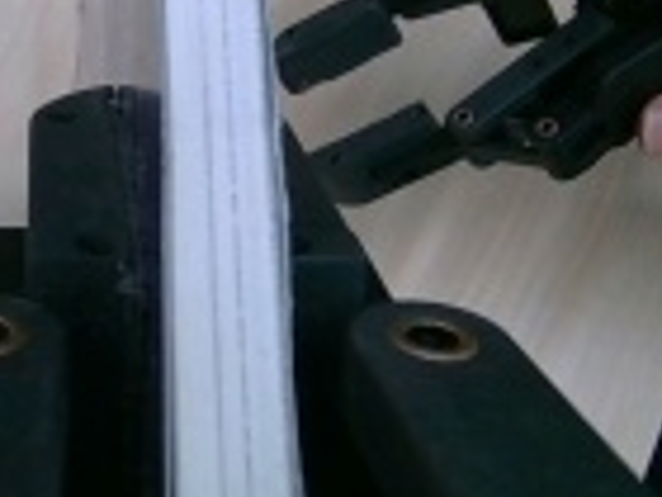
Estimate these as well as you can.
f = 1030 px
Which object lies further away from the lens, the spot at (267, 149) or the spot at (503, 2)? Use a full sentence.
Between the spot at (503, 2) and the spot at (267, 149), the one that lies farther from the camera is the spot at (503, 2).

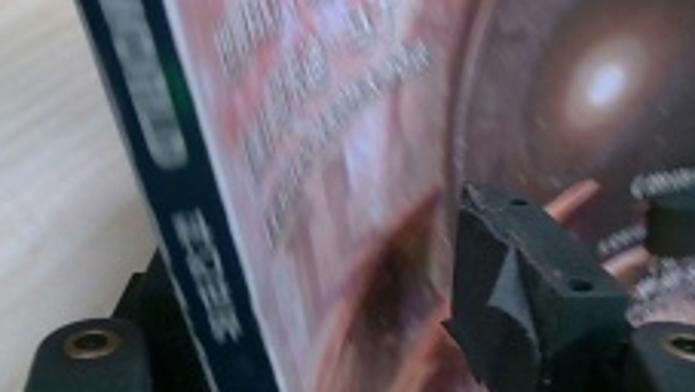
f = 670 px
Which object lies further away from the lens, the spot at (687, 182) or the spot at (540, 160)? Use a full sentence.
Between the spot at (540, 160) and the spot at (687, 182), the one that lies farther from the camera is the spot at (687, 182).

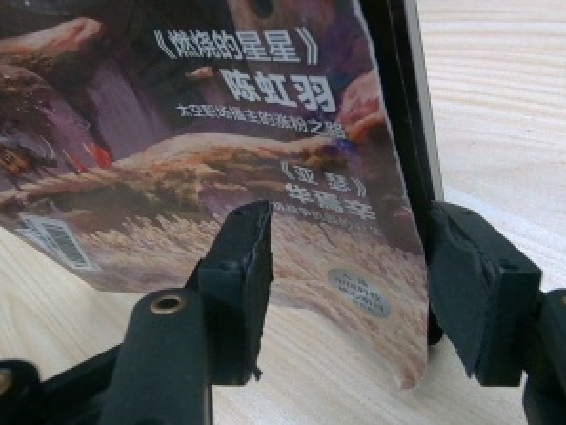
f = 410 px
Which object lies further away from the lens, the spot at (338, 254) or the spot at (223, 239)? Use a full sentence.
Between the spot at (223, 239) and the spot at (338, 254), the one that lies farther from the camera is the spot at (338, 254).

